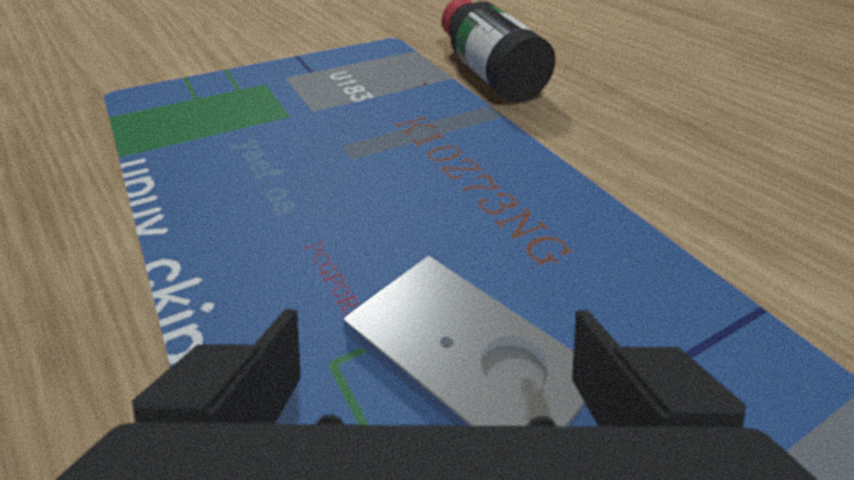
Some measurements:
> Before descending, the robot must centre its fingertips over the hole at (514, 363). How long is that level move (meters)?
0.04 m
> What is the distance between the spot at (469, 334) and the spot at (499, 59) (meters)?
0.20 m
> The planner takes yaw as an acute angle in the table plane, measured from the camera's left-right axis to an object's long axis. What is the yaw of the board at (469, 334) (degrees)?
42°
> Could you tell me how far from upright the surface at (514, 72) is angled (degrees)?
0°
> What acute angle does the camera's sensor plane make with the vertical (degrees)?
43°
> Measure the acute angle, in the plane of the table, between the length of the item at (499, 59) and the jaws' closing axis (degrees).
66°
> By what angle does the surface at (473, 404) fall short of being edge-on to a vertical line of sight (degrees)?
90°
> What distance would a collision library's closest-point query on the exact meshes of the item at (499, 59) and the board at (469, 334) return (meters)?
0.16 m
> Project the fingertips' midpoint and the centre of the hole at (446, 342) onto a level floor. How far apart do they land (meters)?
0.03 m
